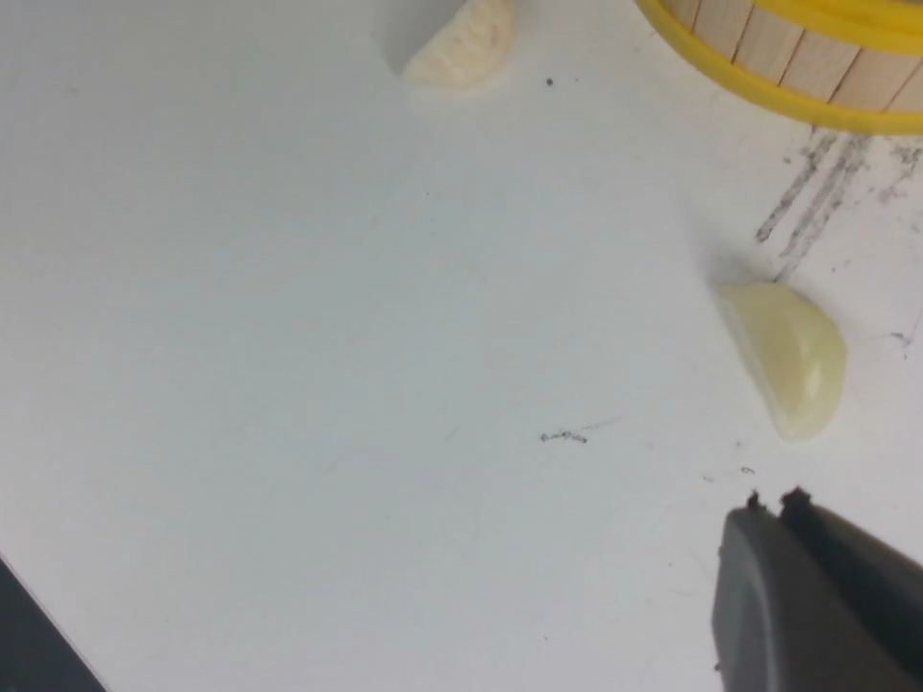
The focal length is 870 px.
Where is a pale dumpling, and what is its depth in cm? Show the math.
Position in the image: (787, 334)
Edges: (763, 283), (827, 423)
Apparent size = √((827 - 763)² + (423 - 283)²) = 154 px
Real size ≈ 5.3 cm
Distance from the camera = focal length · real size / apparent size = 870 · 5.3 / 154 = 29.9 cm
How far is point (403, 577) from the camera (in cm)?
31.2
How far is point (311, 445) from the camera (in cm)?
32.7
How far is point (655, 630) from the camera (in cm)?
29.7
